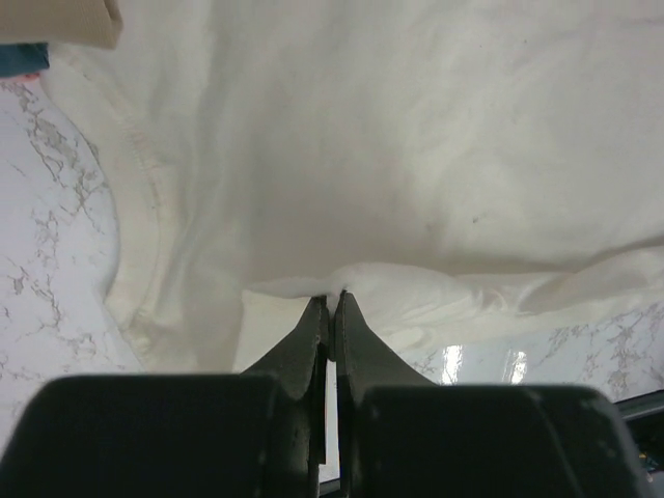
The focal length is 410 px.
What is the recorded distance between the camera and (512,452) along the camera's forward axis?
0.03 meters

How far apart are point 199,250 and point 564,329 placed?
0.35m

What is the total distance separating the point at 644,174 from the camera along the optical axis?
1.091 feet

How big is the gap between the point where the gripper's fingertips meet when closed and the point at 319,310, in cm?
3.0

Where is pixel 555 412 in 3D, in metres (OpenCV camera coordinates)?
(0.018, 0.013, 0.033)

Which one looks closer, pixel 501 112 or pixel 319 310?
pixel 319 310

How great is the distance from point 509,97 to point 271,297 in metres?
0.21

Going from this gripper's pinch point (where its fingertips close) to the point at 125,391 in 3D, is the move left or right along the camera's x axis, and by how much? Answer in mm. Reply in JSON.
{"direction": "left", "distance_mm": 17}

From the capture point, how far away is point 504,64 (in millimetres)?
259

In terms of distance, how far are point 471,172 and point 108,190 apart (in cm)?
23.5

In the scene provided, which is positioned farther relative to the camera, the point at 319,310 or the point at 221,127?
the point at 221,127

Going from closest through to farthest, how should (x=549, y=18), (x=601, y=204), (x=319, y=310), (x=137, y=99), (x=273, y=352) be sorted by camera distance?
(x=273, y=352)
(x=319, y=310)
(x=137, y=99)
(x=549, y=18)
(x=601, y=204)

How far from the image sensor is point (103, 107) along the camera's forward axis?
21.3cm

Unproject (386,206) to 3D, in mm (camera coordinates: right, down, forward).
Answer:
(34, -31, 284)

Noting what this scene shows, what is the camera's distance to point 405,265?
0.31 m

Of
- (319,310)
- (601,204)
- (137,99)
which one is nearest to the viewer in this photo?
(319,310)

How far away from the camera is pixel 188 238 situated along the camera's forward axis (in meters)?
0.26

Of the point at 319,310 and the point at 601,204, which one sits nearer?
the point at 319,310

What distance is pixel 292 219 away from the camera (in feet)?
0.89

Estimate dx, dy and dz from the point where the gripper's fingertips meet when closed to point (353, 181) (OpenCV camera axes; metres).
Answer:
(0.012, -0.065, 0.119)

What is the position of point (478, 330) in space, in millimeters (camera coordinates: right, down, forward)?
(125, 71, 360)

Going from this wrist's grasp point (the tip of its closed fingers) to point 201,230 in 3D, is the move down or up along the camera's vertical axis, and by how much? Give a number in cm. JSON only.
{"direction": "up", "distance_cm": 3.1}

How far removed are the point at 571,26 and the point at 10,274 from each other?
38.0 cm

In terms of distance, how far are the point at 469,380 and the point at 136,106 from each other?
1.189ft

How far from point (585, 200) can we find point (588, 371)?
0.745 feet

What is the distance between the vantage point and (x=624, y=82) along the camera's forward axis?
0.944 ft

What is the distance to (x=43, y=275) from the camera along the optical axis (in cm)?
24.5
